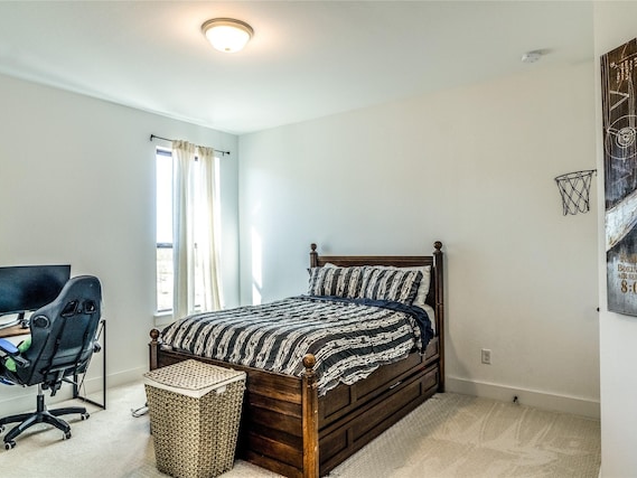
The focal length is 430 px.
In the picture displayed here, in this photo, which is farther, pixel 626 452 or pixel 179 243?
pixel 179 243

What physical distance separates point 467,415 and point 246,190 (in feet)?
11.4

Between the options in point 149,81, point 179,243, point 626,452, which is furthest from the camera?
point 179,243

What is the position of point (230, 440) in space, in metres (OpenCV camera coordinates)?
(-0.50, 1.14, 2.43)

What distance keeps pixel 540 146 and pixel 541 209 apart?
51cm

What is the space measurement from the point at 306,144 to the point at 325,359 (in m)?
3.01

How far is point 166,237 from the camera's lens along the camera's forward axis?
4.54 m

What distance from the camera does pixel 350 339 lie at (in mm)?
2642

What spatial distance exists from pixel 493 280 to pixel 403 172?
128cm

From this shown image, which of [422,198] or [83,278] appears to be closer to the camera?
[83,278]

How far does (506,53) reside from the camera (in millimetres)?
3142

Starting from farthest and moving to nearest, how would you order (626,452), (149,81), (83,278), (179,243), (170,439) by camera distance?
(179,243) > (149,81) > (83,278) > (170,439) > (626,452)

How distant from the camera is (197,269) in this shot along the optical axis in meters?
4.72

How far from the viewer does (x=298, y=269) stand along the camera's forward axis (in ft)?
16.0

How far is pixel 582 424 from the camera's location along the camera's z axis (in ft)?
9.97

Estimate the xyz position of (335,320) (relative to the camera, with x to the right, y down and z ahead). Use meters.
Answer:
(0.12, 0.56, 2.98)

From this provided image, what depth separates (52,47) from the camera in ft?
9.61

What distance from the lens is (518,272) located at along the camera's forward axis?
353cm

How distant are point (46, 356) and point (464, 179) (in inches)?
137

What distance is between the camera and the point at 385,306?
11.5 ft

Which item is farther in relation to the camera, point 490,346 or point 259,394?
point 490,346

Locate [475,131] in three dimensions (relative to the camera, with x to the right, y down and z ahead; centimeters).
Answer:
(136, -93, 376)

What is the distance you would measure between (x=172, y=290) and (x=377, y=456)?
9.12 feet
